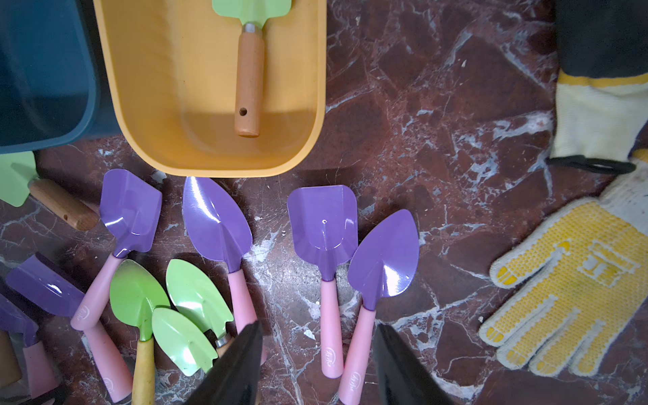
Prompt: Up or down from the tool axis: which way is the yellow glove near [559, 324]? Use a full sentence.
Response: For pointing at the yellow glove near [559, 324], the required vertical shift in the tool frame is down.

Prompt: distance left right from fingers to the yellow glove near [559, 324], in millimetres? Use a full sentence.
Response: The TCP must translate sideways to align with the yellow glove near [559, 324], by 259 mm right.

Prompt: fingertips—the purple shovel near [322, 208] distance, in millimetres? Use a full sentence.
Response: The distance from the fingertips to the purple shovel near [322, 208] is 143 mm.

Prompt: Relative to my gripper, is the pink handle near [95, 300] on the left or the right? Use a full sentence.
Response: With respect to the fingers, the pink handle near [95, 300] is located on the left.

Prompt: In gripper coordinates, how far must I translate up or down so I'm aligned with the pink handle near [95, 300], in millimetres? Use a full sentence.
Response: The up/down move of the end effector in its own frame that lines it up with the pink handle near [95, 300] is 131 mm down.

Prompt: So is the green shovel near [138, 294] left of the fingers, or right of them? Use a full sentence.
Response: Relative to the end effector, the green shovel near [138, 294] falls on the left.

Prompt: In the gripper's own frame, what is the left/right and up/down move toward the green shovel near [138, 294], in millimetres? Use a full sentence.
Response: Aligning the claw with the green shovel near [138, 294] in the gripper frame takes 225 mm left and 134 mm down.

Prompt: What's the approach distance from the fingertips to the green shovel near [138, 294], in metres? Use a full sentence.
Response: Only counting the approach direction, the green shovel near [138, 294] is forward of the fingertip plane by 0.143 m.

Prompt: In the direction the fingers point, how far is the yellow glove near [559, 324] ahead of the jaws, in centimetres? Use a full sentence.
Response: Along the gripper's pointing direction, the yellow glove near [559, 324] lies ahead of the fingertips by 10.4 cm.

